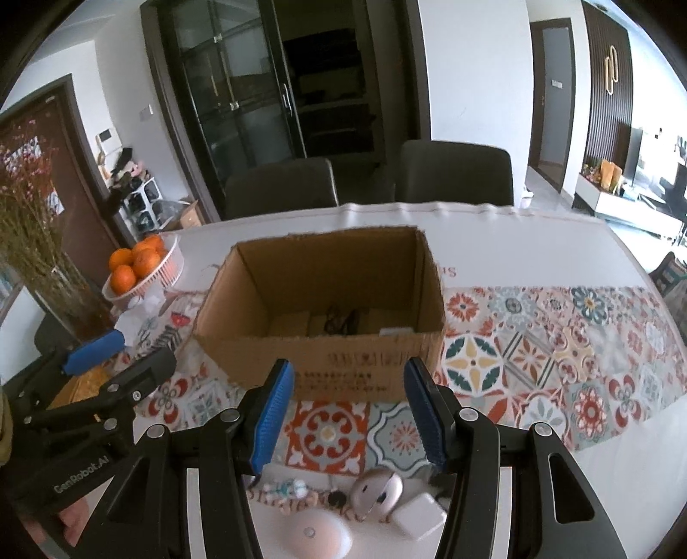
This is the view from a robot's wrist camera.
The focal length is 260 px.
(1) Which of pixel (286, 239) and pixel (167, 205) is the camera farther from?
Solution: pixel (167, 205)
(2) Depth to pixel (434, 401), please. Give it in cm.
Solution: approximately 7.8 cm
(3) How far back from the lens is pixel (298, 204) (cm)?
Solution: approximately 70.2 cm
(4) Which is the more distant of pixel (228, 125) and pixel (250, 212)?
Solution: pixel (228, 125)
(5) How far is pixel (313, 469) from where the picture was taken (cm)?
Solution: approximately 25.6 cm
